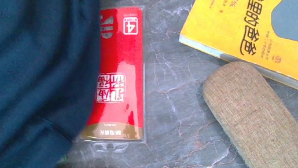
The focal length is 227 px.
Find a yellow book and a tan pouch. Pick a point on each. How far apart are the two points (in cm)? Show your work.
Yellow book: at (250, 16), depth ≈ 24.5 cm
Tan pouch: at (262, 131), depth ≈ 21.5 cm
Gap across the image ≈ 12.3 cm
Depth gap = 24.5 − 21.5 = 3.0 cm
Distance = √(gap across the image² + depth gap²) = √(12.3² + 3.0²) = 12.7 cm
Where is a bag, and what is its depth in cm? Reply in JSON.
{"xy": [2, 62], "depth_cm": 19.3}
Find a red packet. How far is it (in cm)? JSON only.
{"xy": [116, 79], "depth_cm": 27.3}
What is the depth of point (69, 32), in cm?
22.1
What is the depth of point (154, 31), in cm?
28.0
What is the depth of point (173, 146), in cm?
26.3
